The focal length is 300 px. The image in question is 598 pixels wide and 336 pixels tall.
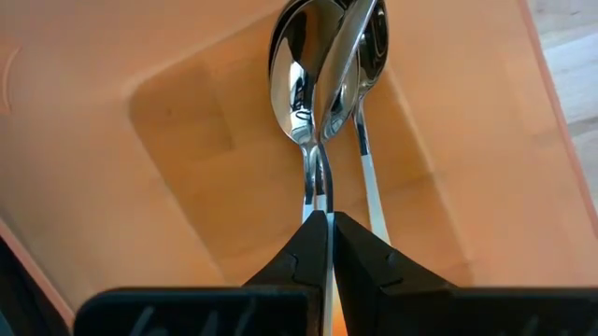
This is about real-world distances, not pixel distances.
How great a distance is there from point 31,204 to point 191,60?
0.311 ft

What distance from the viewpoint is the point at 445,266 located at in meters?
0.149

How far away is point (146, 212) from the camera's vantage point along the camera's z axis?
0.442ft

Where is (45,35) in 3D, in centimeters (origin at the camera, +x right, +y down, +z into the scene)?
(-10.3, -5.4, 12.0)

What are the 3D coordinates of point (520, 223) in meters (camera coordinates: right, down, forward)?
(0.109, 0.026, 0.149)

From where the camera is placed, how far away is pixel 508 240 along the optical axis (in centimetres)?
15.0

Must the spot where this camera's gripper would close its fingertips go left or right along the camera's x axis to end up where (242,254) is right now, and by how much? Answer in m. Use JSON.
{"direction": "left", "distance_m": 0.038}

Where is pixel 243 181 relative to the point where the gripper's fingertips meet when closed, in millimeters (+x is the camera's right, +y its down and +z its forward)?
(-36, -14, 26)

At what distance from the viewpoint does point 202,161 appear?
13.3cm

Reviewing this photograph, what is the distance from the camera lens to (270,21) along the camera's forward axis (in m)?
0.125

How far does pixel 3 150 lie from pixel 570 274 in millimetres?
274

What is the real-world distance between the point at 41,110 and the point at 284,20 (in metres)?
0.108

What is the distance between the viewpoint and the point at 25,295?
127 mm

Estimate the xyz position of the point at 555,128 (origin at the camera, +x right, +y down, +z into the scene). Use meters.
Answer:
(0.120, -0.020, 0.142)

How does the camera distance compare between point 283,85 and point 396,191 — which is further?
point 396,191

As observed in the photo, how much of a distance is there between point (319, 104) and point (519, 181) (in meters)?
0.110

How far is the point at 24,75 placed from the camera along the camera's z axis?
4.81 inches

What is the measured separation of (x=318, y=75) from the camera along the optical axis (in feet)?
0.338

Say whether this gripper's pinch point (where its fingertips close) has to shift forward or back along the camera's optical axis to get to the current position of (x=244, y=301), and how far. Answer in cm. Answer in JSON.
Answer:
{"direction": "back", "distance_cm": 7.5}

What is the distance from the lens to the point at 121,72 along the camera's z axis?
124 mm

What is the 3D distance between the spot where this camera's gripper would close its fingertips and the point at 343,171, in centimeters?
3.5

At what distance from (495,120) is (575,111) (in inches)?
1.55

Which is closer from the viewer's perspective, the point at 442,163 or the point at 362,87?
the point at 362,87

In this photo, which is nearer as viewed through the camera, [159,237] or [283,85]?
[283,85]

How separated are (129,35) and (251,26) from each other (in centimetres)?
5.0
